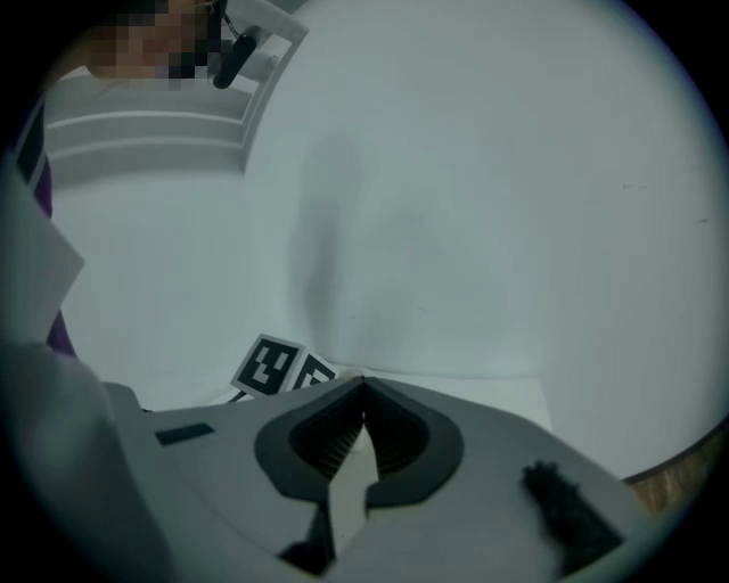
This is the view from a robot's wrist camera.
Which of these is closer to the viewer: the spot at pixel (303, 175) or the spot at pixel (420, 344)? spot at pixel (420, 344)
i need the depth for the spot at pixel (344, 171)
Report lengths in cm. 33.2
farther from camera: the spot at pixel (308, 270) than the spot at pixel (436, 290)? Reply YES or NO. YES
I'm trying to tell which is farther from the camera, the spot at pixel (440, 312) or the spot at pixel (222, 345). spot at pixel (222, 345)
Distance between the spot at pixel (420, 344) and the spot at pixel (344, 171) please
Report lengths in cm. 40.7
Estimate the true distance between the spot at pixel (303, 175) and the spot at pixel (308, 270). Report lengths in cm. 26.2
